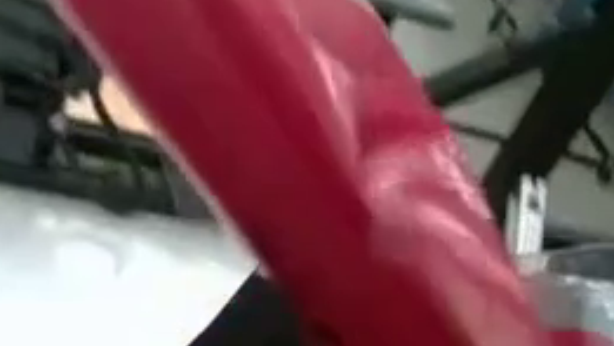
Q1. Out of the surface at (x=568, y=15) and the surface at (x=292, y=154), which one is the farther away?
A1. surface at (x=568, y=15)

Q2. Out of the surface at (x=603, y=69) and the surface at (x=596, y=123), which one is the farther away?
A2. surface at (x=596, y=123)

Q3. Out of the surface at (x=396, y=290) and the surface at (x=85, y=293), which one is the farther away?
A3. surface at (x=85, y=293)

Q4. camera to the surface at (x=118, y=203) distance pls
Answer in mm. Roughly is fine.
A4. 523

